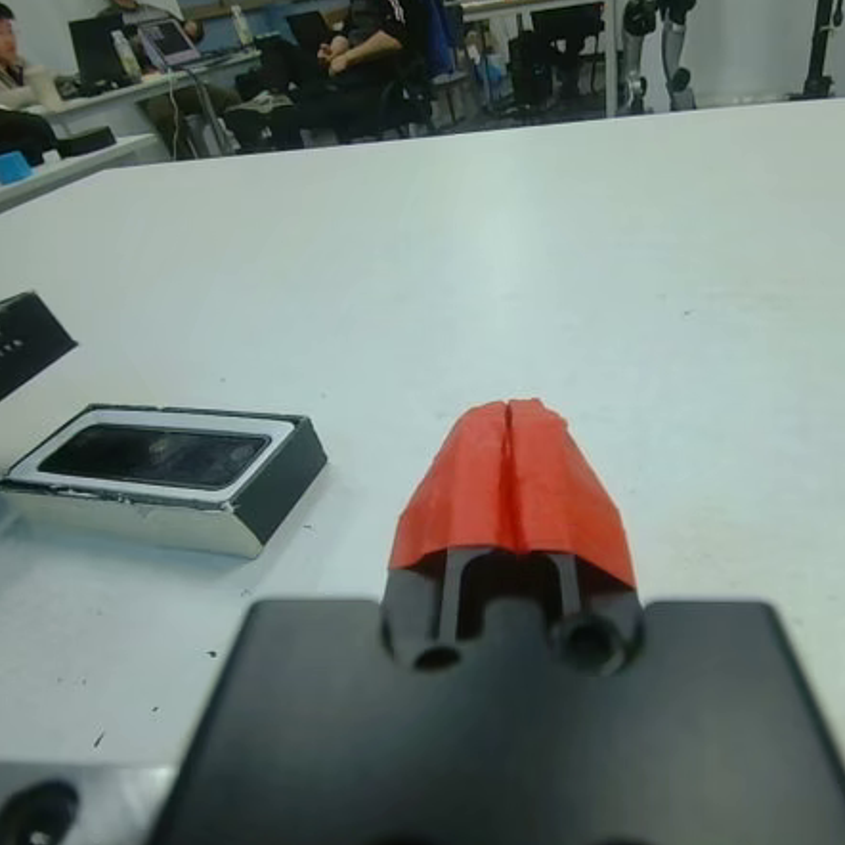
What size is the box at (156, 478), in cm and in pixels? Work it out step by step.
Actual span ≈ 11.1 cm
Edges: (9, 468), (309, 489)
Span in pixels = √((309 − 9)² + (489 − 468)²) = 301 px
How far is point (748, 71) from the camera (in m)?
2.287
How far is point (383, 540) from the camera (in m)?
0.176
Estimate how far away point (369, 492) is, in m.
0.192
